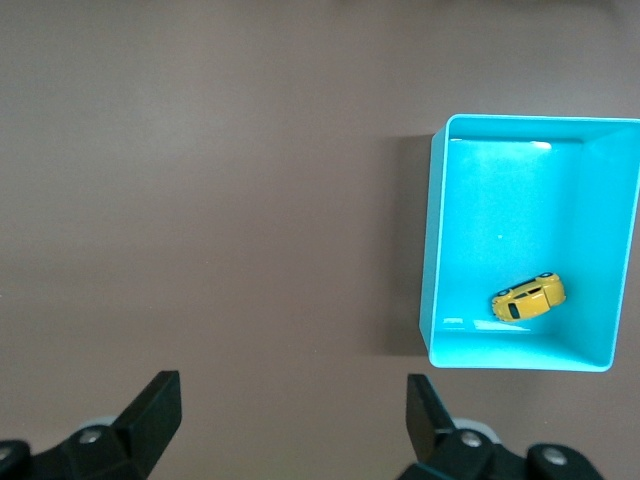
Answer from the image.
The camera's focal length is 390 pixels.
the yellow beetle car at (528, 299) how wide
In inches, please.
about 1.9 in
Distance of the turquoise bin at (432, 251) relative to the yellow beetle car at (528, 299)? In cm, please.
about 17.3 cm
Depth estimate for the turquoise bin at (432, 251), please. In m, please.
about 0.510 m
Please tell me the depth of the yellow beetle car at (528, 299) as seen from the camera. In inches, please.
about 21.8 in
